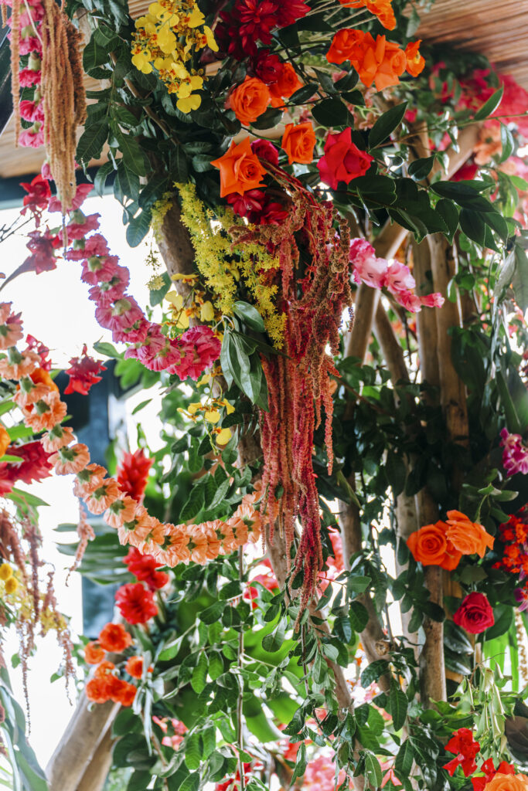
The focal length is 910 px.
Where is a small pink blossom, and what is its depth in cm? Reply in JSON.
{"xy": [366, 264], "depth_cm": 122.3}
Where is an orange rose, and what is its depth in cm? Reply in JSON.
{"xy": [239, 169], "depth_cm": 102.9}
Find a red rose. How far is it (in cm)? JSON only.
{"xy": [342, 160], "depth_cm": 105.5}
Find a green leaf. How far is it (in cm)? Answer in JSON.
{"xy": [397, 704], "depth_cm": 127.7}
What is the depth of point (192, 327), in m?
1.131
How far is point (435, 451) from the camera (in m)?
1.522
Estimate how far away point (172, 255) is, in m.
1.156
